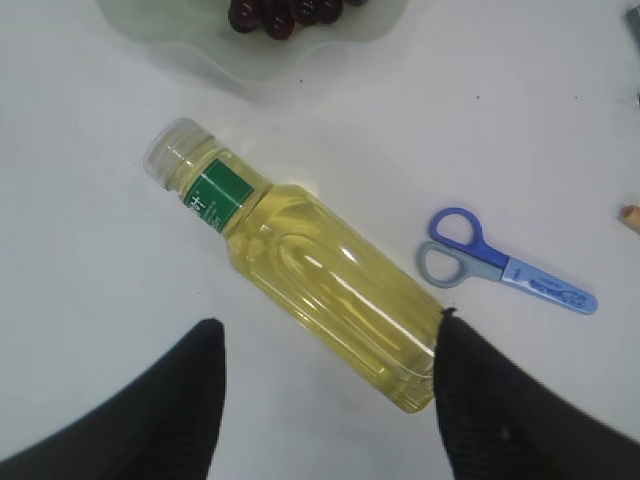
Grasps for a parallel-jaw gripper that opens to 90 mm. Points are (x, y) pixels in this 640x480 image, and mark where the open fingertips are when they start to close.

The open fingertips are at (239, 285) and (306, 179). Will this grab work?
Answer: Yes

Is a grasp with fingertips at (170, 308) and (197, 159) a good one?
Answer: No

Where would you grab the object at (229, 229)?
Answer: [[253, 304], [342, 199]]

